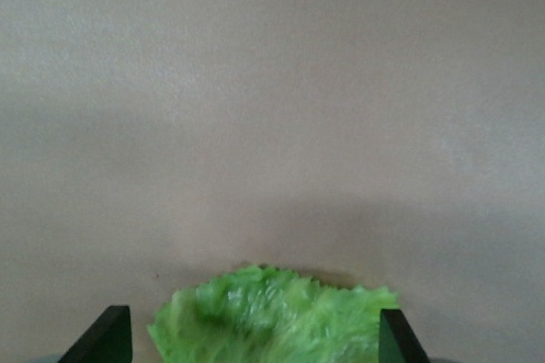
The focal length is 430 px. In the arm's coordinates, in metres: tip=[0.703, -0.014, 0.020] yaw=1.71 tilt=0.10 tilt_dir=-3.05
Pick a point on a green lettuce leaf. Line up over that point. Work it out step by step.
Green lettuce leaf: at (263, 346)
Spot straight below the gripper: (261, 301)
Offset right in the image ≈ 0.000 m
Offset up in the image ≈ -0.018 m
Image right, in the arm's axes = (cos(yaw), sin(yaw)) = (cos(1.71), sin(1.71)) = (-0.139, 0.990)
Image up, in the arm's axes = (-sin(yaw), cos(yaw)) = (-0.990, -0.139)
Move = offset right · image right + offset up · image up = 0.000 · (-0.139, 0.990) + (-0.018) · (-0.990, -0.139) = (0.018, 0.003) m
Target = tip + move = (0.703, -0.014) + (0.018, 0.003) = (0.721, -0.011) m
Length of the move = √(0.018² + 0.003²) = 0.018 m
Already lined up (within 0.02 m)? 0.018 < 0.02, so yes
